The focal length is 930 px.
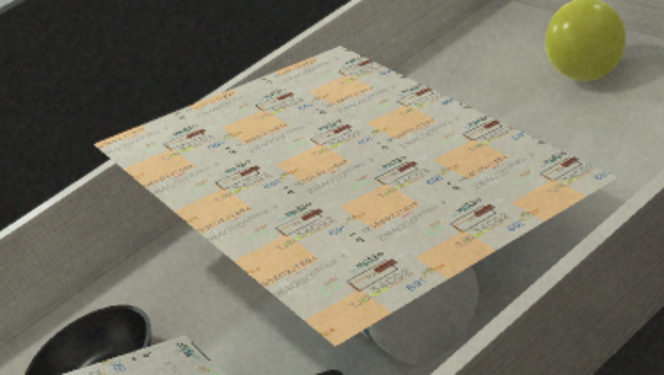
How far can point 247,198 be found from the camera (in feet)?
1.945

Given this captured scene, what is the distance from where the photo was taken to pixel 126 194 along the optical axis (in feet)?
2.455

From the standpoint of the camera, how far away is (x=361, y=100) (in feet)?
2.241

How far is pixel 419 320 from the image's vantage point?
0.524 m

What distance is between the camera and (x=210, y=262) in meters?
0.715

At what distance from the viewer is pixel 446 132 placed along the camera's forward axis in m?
0.626

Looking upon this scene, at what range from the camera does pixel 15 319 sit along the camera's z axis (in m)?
0.733

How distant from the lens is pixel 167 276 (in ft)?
2.370
